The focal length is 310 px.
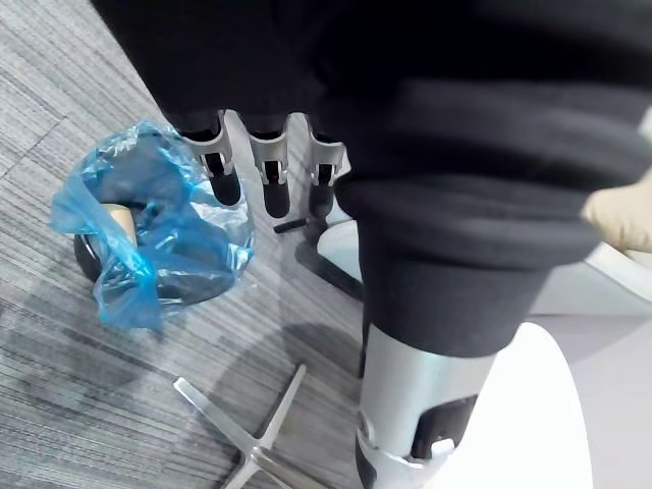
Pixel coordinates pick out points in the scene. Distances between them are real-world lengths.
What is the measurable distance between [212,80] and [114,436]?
68.0 cm

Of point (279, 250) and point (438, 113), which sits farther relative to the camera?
point (279, 250)

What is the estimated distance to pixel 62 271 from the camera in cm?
50.6

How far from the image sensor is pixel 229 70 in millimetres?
69

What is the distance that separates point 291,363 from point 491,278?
796 mm

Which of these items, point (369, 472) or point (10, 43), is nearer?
point (369, 472)

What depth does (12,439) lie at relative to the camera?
44.6 cm

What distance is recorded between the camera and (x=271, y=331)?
0.77 meters

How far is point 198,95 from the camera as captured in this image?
3.09 inches

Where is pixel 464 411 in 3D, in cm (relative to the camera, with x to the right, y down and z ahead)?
(3.5, 4.1, 8.1)

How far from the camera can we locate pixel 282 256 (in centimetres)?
81.3

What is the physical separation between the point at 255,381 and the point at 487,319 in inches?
29.42

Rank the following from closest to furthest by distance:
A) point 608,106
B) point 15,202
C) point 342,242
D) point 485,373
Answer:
1. point 608,106
2. point 485,373
3. point 15,202
4. point 342,242

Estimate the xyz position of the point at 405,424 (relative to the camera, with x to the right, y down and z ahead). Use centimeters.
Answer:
(1.9, 4.4, 8.0)

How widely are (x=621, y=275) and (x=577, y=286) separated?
71 mm

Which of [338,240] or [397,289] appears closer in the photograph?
[397,289]

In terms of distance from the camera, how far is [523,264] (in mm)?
63

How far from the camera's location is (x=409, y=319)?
6.8 cm

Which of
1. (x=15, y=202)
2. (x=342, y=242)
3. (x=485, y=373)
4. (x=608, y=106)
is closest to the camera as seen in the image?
(x=608, y=106)

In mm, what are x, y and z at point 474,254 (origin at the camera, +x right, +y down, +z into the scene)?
(28, 0, 60)

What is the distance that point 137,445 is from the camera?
1.823ft

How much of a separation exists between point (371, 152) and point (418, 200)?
1.3cm

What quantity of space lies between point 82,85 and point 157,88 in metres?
0.66
